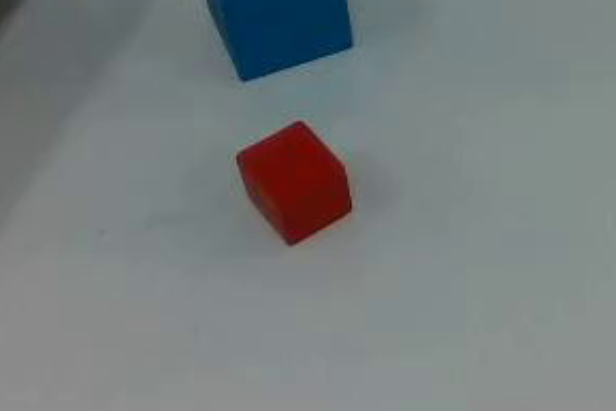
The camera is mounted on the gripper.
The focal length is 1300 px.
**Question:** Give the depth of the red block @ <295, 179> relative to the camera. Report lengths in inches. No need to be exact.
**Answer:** 18

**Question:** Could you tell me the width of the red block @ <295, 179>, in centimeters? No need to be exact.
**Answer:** 3

